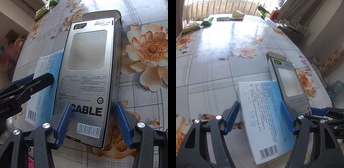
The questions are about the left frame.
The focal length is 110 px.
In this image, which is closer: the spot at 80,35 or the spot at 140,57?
The spot at 140,57 is nearer the lens.
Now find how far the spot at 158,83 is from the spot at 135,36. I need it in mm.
Roughly 80 millimeters in a straight line.
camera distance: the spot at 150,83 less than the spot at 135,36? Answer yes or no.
Yes.
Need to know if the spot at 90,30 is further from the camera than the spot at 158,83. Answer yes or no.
Yes.
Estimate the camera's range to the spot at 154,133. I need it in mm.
63 millimeters or so.
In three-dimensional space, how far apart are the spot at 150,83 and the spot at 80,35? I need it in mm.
I get 118 millimeters.
